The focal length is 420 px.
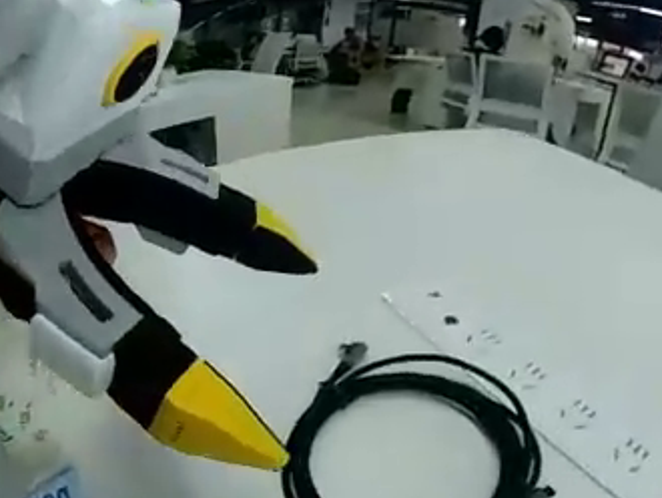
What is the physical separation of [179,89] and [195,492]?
231.4 centimetres

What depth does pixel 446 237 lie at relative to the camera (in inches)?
16.11

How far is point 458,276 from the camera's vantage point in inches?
13.63

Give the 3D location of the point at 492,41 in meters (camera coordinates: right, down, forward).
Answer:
(0.997, -1.527, 2.638)

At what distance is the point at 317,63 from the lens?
17.919ft

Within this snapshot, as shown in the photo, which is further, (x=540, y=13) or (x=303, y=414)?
(x=540, y=13)

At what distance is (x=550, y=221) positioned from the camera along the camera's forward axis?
1.458 feet

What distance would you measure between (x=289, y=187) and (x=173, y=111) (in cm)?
151.5

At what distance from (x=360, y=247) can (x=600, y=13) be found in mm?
3542

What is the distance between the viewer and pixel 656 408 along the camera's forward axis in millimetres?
197

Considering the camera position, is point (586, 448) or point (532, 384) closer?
point (586, 448)

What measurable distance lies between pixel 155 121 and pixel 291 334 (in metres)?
1.780

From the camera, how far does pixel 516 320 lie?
0.290 meters

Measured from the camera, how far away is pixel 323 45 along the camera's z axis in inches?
211.83

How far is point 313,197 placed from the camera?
517 mm

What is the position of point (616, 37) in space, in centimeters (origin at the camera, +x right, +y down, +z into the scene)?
(198.1, -180.2, 249.4)

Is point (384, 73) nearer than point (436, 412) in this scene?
No

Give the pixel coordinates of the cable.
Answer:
(299, 432)
